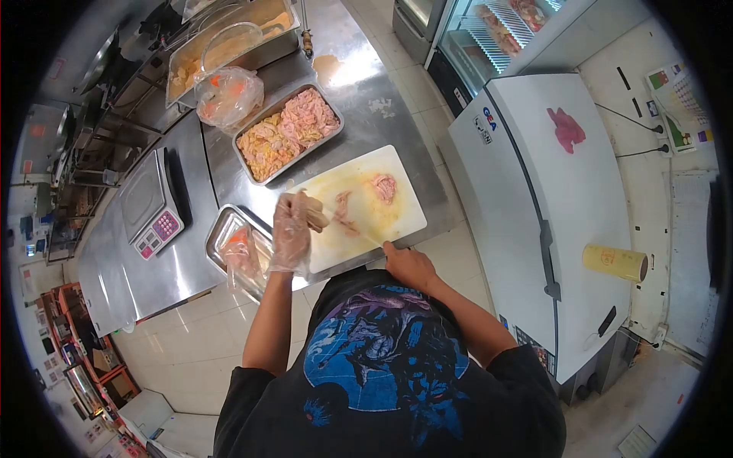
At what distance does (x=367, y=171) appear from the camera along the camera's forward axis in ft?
2.03

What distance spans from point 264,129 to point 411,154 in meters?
0.43

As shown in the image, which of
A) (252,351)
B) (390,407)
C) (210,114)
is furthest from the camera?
(210,114)

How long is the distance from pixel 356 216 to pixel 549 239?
69.8 cm

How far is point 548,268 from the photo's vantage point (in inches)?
27.08

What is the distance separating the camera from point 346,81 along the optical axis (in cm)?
150.0

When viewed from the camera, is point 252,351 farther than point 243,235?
No

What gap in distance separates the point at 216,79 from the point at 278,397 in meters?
0.80

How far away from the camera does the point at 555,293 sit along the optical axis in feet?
2.28

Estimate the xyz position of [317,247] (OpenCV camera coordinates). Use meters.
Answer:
(-0.141, 0.034, 0.660)

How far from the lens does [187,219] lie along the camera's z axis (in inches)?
26.21

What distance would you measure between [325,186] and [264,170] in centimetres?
18.7

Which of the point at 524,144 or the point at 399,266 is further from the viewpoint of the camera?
the point at 524,144

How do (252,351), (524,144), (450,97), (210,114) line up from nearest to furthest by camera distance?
1. (252,351)
2. (210,114)
3. (524,144)
4. (450,97)

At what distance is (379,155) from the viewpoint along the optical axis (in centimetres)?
61.8

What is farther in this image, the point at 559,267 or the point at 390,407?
the point at 559,267

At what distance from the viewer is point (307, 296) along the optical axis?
60.05 inches

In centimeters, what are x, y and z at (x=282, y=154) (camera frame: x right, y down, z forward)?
(-23.4, -22.6, 59.6)

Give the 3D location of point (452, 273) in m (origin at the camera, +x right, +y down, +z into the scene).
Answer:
(0.592, 0.261, 1.523)

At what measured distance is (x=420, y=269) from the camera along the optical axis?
0.52 metres

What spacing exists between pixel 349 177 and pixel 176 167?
0.70 metres

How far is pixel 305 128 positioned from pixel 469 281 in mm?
1427

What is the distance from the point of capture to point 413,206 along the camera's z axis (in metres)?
0.62
